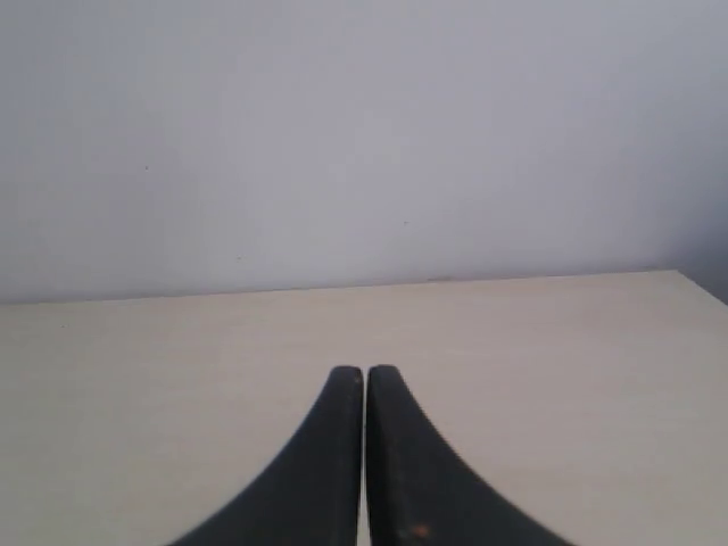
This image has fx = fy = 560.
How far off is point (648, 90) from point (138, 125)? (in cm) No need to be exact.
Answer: 56 centimetres
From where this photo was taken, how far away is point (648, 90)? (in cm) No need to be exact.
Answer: 61 centimetres
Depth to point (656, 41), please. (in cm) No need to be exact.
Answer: 59 centimetres
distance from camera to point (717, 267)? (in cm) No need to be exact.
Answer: 72 centimetres
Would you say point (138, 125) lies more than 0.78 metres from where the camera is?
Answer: no
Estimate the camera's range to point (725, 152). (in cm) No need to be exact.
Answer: 65 centimetres
